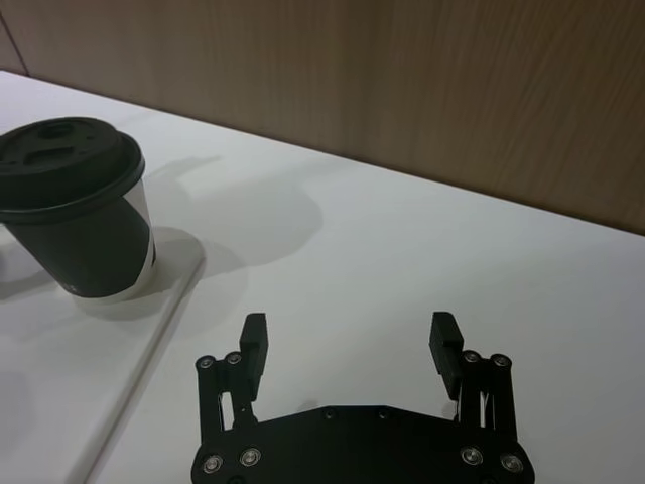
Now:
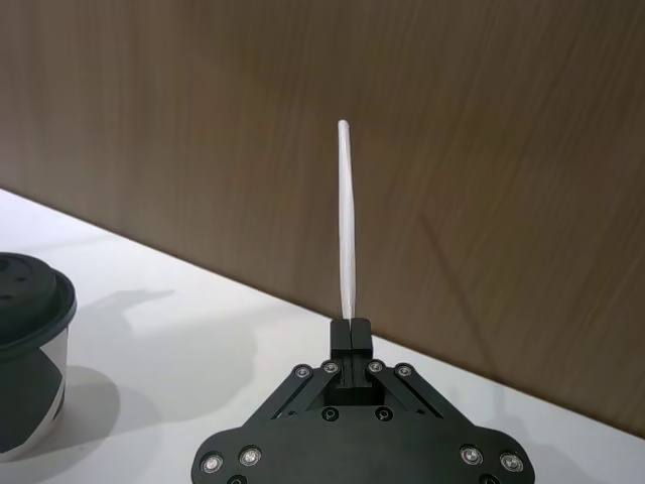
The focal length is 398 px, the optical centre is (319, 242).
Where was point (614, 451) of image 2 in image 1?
out of view
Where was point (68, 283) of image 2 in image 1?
[132, 141]
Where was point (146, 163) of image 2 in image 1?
[184, 27]
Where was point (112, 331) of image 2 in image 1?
[185, 196]
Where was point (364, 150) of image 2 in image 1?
out of view
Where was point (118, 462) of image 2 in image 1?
[211, 297]
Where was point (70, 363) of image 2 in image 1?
[155, 225]
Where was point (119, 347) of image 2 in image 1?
[194, 208]
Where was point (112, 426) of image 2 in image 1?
[200, 271]
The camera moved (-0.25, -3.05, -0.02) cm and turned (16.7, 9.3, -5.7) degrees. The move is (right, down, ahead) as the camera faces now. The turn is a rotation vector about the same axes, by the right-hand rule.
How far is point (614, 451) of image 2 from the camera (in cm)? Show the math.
Match in image 1: out of view, so can't triangulate
Estimated depth ≈ 31.1 cm
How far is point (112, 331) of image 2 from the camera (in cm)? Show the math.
Match in image 1: (185, 196)
Lens distortion: small
With the camera's turn undone = (185, 196) rotated by (-16.7, -9.3, 5.7) degrees = (107, 296)
Shift in y = 296 - 331 = -35 px
Pixels from centre = 296 - 242 = 54 px
Depth = (focal length * move down - pixels from centre * move ahead) / shift = (398 * (-3.05) - 54 * (-0.02)) / (-35) = (-1213.9 - (-1.08)) / (-35) = -1212.82 / (-35) = 34.7 cm
